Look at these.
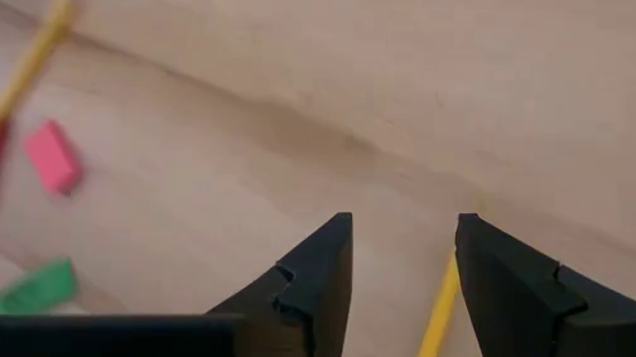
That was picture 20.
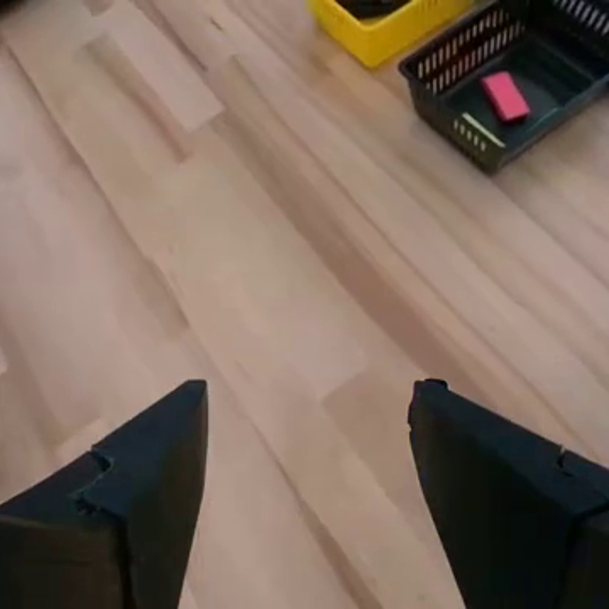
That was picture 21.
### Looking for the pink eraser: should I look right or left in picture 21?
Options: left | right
right

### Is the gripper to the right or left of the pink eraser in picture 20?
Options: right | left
right

